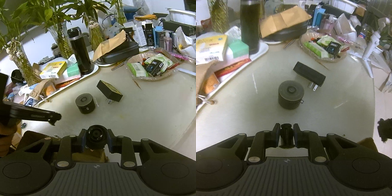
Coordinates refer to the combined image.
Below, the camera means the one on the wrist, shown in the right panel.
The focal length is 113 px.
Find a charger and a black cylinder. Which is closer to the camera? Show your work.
Charger: at (310, 76), depth ~ 28.2 cm
Black cylinder: at (291, 96), depth ~ 24.2 cm
Compare the depths: 24.2 < 28.2
Closer to the camera: black cylinder
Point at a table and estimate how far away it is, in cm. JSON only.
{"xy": [235, 114], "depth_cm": 24.4}
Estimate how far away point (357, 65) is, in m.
0.448
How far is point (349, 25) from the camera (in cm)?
47.1
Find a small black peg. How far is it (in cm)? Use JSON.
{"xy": [286, 136], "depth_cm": 13.6}
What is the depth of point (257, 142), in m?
0.084
